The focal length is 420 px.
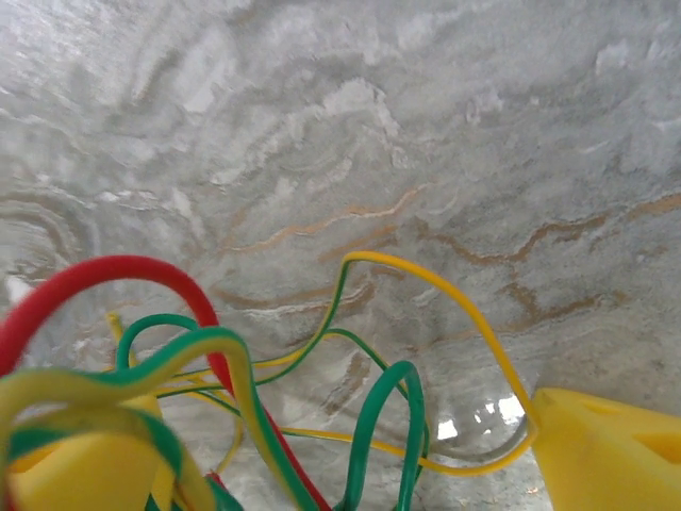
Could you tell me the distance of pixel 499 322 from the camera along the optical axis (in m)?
0.092

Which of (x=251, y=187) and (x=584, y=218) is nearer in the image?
(x=584, y=218)

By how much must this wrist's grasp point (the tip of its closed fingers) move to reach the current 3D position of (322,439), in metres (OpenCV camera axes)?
(-0.007, 0.019, 0.029)

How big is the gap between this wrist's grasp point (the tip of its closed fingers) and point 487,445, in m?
0.037

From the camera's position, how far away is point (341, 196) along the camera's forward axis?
0.101 meters

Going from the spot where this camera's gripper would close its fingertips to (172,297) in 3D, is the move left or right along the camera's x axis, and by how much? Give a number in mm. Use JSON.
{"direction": "left", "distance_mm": 56}

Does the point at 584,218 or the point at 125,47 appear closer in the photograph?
the point at 584,218

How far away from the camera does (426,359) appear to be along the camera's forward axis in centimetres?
10.2

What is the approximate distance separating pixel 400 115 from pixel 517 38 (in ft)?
0.086

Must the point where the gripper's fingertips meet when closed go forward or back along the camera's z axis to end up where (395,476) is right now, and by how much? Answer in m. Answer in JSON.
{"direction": "forward", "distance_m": 0.021}

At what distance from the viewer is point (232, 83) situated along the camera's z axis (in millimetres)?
106

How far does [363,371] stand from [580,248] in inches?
2.36

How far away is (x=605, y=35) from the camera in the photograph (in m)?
0.073

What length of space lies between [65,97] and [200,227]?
65mm

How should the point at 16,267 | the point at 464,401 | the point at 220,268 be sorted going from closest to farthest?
the point at 464,401 < the point at 220,268 < the point at 16,267

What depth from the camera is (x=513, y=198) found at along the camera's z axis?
3.36 inches

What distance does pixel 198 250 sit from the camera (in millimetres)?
125

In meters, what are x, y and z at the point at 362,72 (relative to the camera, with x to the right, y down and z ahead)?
(0.005, -0.041, 0.092)

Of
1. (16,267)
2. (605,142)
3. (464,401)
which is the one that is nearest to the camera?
(605,142)

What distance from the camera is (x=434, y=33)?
3.31 inches

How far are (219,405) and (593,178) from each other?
0.124 m

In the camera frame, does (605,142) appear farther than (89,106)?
No

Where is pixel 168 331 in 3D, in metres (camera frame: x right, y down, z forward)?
(-0.058, 0.026, 0.140)

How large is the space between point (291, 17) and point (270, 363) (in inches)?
3.62

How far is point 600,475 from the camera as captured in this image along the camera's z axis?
0.232ft

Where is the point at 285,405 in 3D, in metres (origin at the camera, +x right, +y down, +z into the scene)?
(-0.017, 0.045, 0.125)
